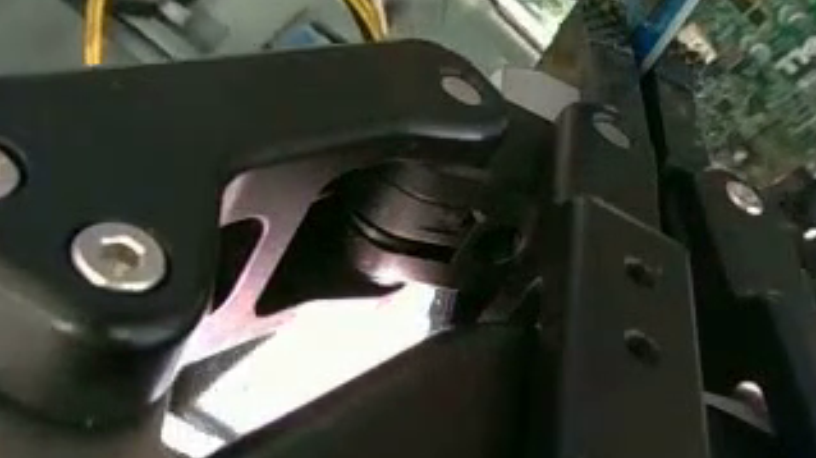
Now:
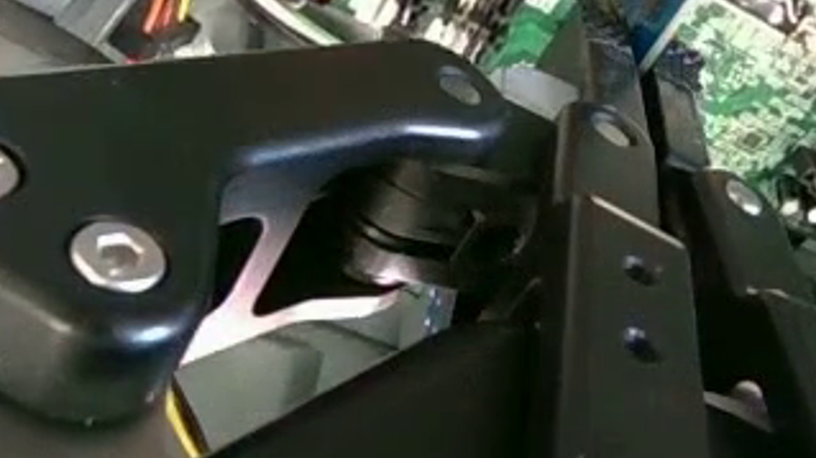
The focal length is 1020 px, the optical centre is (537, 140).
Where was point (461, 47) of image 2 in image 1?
out of view
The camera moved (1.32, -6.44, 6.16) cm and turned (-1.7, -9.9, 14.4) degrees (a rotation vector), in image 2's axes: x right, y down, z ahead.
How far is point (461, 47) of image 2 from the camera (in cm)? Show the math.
Match in image 1: out of view, so can't triangulate
Estimated depth ≈ 25.0 cm
